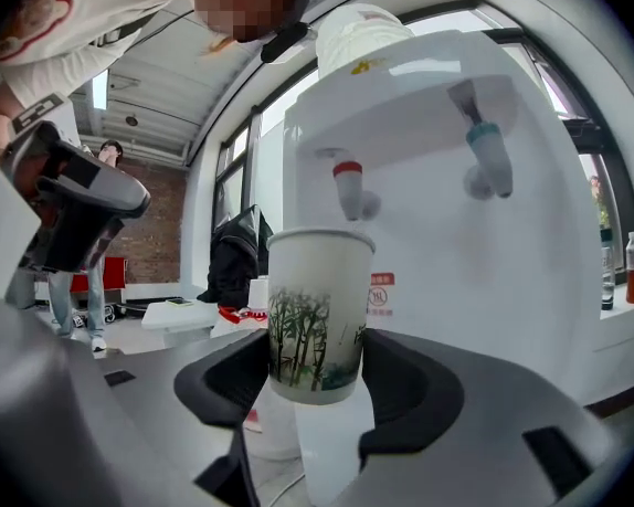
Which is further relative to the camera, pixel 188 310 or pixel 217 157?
pixel 217 157

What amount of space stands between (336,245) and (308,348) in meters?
0.050

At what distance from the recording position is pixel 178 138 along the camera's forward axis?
2.080 m

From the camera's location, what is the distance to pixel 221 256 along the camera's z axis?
1.941ft

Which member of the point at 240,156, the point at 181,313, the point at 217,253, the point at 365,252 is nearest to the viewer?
the point at 365,252

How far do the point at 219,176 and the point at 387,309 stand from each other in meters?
2.730

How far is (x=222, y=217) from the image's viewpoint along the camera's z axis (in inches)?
83.68

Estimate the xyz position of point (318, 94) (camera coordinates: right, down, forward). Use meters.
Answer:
(0.002, -0.204, 0.164)

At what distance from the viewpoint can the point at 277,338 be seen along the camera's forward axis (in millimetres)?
78

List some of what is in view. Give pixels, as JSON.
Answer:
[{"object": "white water dispenser", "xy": [451, 223]}]

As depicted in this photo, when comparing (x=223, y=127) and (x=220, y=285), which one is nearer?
(x=220, y=285)

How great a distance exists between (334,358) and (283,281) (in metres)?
0.046

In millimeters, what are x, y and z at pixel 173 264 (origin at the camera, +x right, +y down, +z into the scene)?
(-2523, 214, 2423)

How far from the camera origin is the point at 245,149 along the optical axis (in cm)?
158.2

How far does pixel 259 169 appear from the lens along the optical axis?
157.1cm

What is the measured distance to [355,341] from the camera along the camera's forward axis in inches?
3.17

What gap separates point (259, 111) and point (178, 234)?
2.472 m

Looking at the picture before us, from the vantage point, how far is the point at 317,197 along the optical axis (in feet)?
0.580
